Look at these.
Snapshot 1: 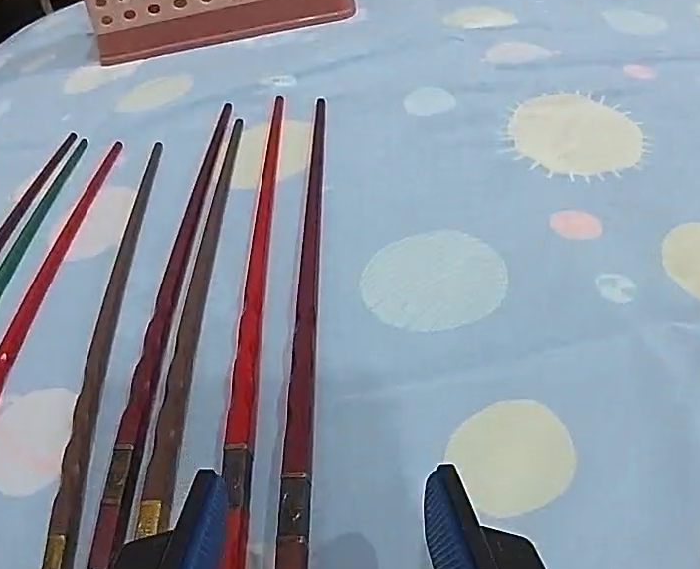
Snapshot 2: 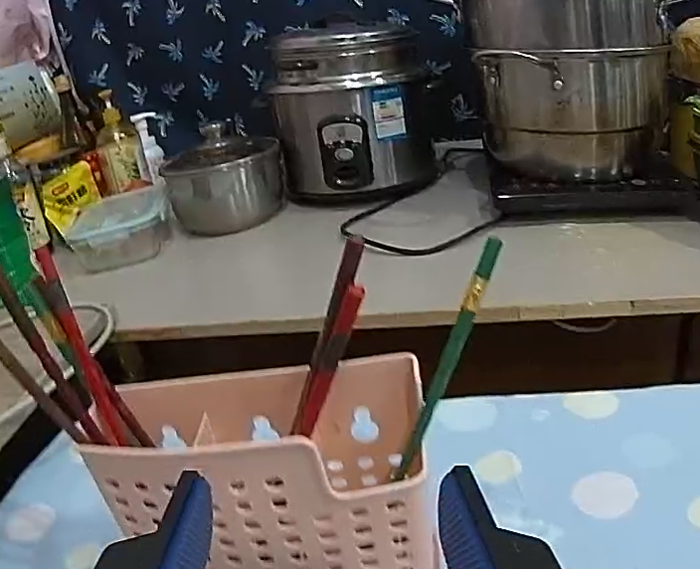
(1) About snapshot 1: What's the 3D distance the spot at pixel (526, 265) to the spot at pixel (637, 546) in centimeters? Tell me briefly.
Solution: Roughly 10.1 cm.
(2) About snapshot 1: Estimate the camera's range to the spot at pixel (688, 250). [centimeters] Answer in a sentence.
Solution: I'd estimate 19.7 cm.
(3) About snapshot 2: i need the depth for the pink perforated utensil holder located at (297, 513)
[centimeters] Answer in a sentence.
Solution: The camera is 29.7 cm from the pink perforated utensil holder located at (297, 513).
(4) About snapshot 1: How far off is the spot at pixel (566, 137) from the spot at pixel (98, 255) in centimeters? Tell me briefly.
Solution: About 20.4 cm.
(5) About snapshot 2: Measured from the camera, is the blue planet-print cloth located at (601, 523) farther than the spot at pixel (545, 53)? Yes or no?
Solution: no
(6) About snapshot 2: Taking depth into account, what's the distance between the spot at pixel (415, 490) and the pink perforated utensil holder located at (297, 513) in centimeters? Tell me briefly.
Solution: ~6.1 cm
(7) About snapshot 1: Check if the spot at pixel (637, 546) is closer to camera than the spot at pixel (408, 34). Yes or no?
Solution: yes
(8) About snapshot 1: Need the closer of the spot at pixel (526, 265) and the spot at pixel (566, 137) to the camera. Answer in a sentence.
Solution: It looks like the spot at pixel (526, 265) is nearer.
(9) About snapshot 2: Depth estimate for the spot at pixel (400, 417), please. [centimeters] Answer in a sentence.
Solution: I'd say 33.8 cm.
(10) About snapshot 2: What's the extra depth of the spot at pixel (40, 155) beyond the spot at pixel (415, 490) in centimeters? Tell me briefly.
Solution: 72.0 cm, approximately.
